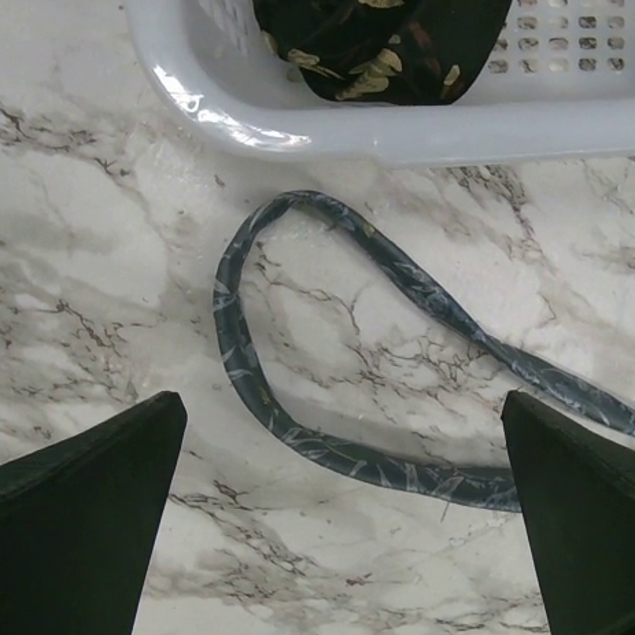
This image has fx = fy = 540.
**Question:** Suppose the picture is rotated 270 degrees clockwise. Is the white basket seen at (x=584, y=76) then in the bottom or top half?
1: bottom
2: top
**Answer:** 2

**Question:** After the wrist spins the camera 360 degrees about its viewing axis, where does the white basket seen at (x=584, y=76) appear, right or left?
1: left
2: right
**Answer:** 2

